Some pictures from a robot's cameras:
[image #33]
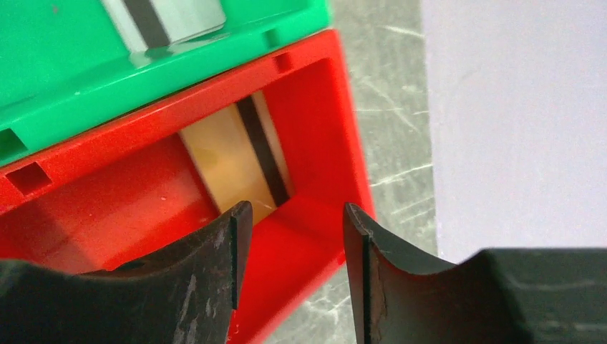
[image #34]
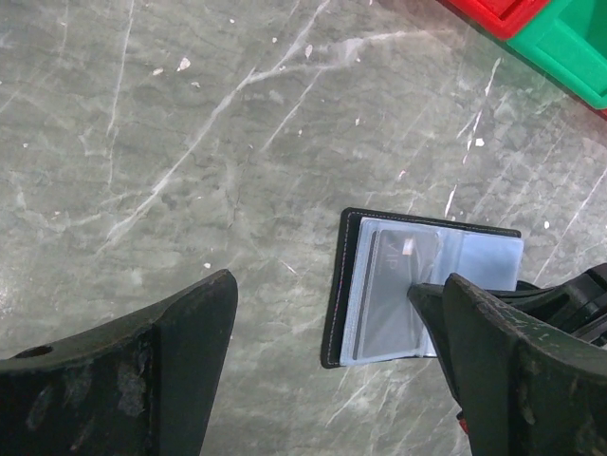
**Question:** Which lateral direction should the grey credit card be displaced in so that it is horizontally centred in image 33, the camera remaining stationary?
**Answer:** right

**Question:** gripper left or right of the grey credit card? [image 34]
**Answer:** left

